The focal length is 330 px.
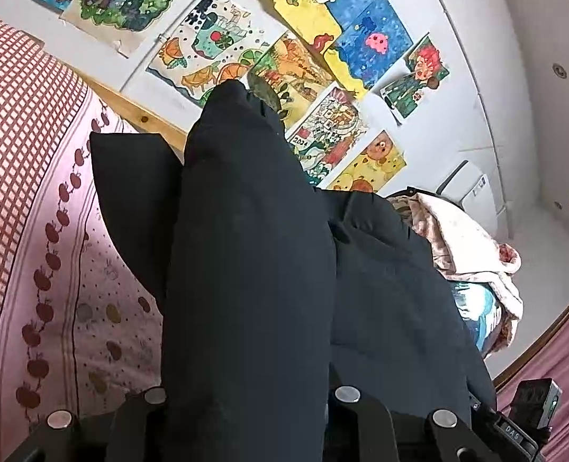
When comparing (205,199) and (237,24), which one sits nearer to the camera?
(205,199)

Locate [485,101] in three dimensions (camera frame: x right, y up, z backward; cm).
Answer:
(103.5, 66.2, -135.2)

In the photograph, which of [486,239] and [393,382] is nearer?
[393,382]

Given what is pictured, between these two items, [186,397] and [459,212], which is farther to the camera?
[459,212]

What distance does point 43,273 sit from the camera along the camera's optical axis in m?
0.212

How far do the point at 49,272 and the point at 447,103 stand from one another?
5.007 ft

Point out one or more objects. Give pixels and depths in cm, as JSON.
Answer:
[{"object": "pink apple-print bed sheet", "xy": [109, 305], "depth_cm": 26.7}, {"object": "large dark garment", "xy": [251, 261], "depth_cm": 10.2}]

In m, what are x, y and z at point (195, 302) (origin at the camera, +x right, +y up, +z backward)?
(-0.025, -0.020, -0.090)

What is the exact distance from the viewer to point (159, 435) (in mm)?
69

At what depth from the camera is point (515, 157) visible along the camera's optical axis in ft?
5.851

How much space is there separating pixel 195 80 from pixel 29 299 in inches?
32.44

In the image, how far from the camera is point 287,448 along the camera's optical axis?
0.071 metres

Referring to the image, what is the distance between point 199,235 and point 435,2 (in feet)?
4.455

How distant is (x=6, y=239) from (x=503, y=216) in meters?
2.841

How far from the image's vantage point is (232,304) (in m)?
0.091

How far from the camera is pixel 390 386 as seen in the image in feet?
0.412

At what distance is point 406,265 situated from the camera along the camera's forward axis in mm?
212

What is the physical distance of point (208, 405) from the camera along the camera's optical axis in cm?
7.1
